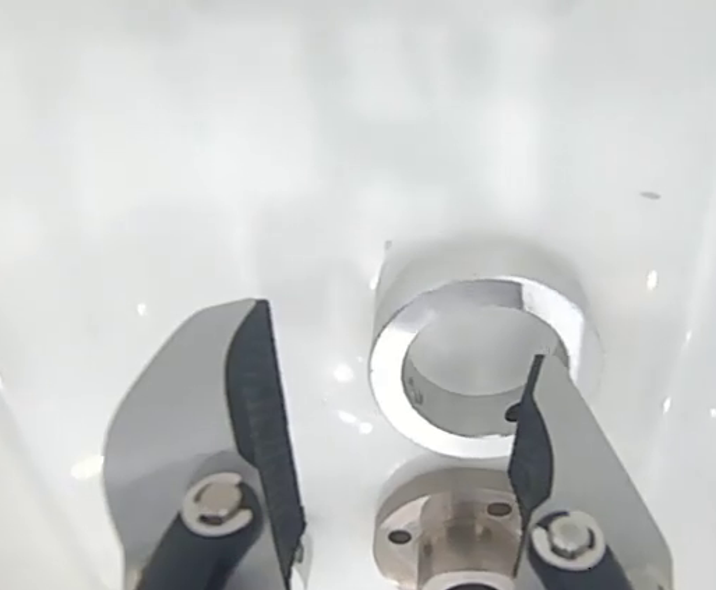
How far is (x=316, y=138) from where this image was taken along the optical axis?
0.442 ft

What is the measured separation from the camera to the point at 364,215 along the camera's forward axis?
142 mm

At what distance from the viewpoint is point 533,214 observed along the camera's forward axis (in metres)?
0.14

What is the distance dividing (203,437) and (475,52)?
82 mm

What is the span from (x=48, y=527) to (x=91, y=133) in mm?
134

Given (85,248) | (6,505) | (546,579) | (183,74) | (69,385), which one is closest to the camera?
(546,579)

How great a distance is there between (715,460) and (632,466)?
0.02 m

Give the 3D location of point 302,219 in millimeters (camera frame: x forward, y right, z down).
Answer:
(144, -12, -16)

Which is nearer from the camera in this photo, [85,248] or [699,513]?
[85,248]

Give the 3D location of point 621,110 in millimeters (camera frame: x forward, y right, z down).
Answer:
(126, 49, -34)

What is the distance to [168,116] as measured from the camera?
135mm

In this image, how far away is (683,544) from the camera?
18.8 cm

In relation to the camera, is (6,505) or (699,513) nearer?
(699,513)

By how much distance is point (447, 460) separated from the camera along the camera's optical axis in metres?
0.18

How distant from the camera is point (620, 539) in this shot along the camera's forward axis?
8.9 centimetres

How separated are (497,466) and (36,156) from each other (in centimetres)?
13.2

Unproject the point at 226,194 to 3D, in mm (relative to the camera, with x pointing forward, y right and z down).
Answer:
(143, -27, -20)

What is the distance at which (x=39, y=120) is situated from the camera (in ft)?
0.45

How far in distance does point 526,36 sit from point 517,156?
0.071 ft

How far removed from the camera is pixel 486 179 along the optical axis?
13.6 cm

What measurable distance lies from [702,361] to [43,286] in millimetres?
156

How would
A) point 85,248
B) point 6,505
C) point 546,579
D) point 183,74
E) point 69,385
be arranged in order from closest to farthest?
point 546,579, point 183,74, point 85,248, point 69,385, point 6,505

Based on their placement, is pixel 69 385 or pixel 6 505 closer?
pixel 69 385
